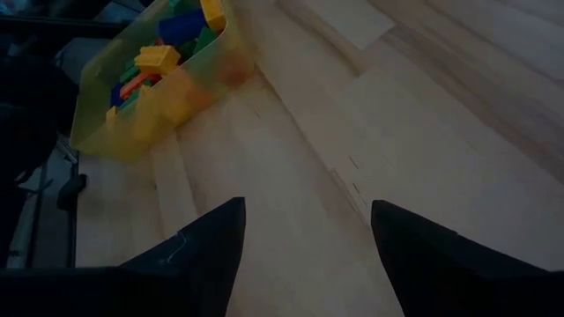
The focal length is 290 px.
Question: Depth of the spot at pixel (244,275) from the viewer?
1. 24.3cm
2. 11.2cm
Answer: 1

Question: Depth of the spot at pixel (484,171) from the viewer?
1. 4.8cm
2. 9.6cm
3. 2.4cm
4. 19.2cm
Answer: 4

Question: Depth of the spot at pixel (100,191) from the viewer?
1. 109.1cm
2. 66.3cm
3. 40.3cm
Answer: 3

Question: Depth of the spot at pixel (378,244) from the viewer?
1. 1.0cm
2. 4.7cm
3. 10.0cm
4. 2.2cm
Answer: 3

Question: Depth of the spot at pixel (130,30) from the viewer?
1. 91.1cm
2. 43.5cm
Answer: 2

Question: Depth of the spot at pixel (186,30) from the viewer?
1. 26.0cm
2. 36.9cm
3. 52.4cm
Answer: 2

